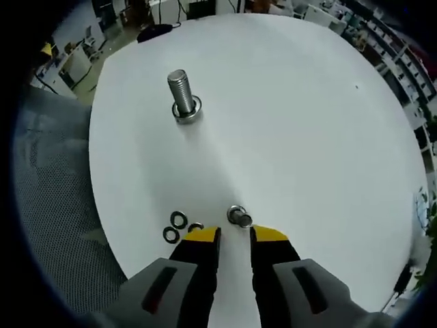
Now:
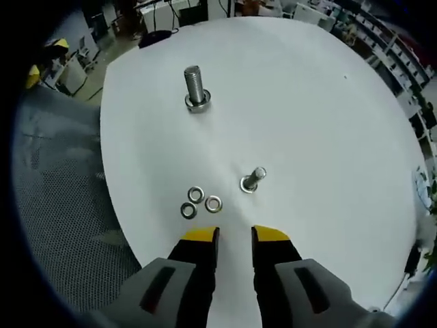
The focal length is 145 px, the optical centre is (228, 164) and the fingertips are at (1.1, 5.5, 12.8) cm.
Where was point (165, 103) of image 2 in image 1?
[153, 109]
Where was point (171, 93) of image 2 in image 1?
[162, 96]
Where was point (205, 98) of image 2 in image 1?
[195, 107]
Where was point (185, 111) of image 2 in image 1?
[173, 120]
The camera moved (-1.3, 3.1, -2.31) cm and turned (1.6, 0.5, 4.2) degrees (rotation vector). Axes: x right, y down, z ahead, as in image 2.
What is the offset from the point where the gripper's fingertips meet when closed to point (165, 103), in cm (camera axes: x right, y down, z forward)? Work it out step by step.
Same point in image 1: (153, 109)
Lens distortion: too large to triangulate
Estimated depth ≈ 20.2 cm
Right of the camera ≈ -10.2 cm
Down from the camera ≈ -9.7 cm
From the fingertips = (right, down, depth) − fingertips = (-10.2, -9.7, 20.2) − (1.1, 5.5, 12.8) = (-11.3, -15.2, 7.4) cm
Is that point where the fingertips would close? no
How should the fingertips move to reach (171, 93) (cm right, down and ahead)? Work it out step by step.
Same point in image 1: (162, 96)
Lens distortion: too large to triangulate
Estimated depth ≈ 20.8 cm
Right of the camera ≈ -9.7 cm
Down from the camera ≈ -11.7 cm
From the fingertips = (right, down, depth) − fingertips = (-9.7, -11.7, 20.8) − (1.1, 5.5, 12.8) = (-10.8, -17.2, 8.0) cm
Is that point where the fingertips would close? no
